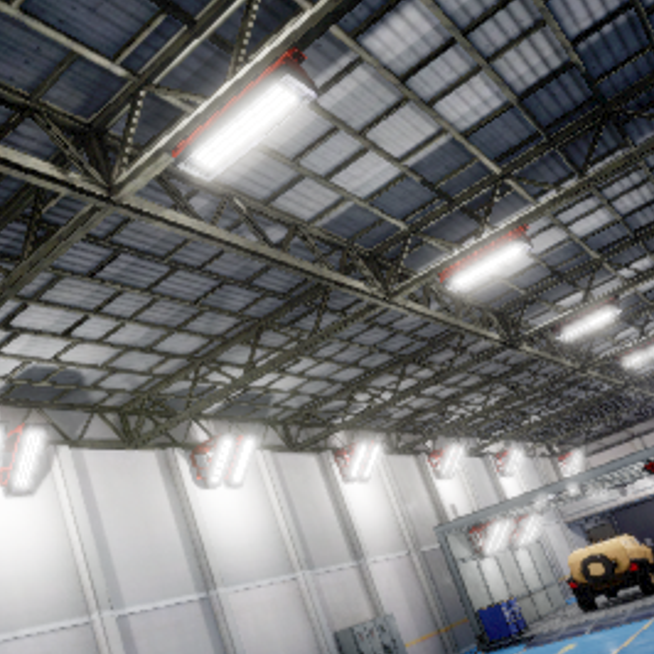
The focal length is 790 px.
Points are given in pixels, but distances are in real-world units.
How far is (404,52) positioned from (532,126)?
396cm

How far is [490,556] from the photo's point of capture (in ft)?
98.5

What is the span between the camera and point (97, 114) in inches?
395

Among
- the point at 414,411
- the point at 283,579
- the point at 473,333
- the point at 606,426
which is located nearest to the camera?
the point at 473,333

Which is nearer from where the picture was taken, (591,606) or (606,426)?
(591,606)

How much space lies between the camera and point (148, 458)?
19507mm

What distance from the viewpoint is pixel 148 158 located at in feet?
31.1

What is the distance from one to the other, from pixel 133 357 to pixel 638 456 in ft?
52.5

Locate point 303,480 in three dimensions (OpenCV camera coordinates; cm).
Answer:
(-84, 510, 2529)

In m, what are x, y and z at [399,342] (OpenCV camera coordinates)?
(1.90, 0.62, 22.86)

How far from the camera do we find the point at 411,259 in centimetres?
1781

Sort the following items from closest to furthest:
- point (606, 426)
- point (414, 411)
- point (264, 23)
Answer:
1. point (264, 23)
2. point (414, 411)
3. point (606, 426)

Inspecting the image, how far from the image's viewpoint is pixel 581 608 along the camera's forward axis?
27.6m

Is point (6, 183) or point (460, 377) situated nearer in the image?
point (6, 183)

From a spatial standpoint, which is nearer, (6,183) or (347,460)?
(6,183)

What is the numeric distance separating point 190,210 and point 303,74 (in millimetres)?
3164

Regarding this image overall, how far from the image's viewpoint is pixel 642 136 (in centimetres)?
1656

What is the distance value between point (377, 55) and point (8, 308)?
718 centimetres

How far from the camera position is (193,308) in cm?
1598

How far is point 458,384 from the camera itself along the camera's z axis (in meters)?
29.9

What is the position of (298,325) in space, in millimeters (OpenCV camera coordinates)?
(-765, 89, 18915)

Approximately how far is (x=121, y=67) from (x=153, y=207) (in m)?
1.74

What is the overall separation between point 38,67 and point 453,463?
95.3 ft
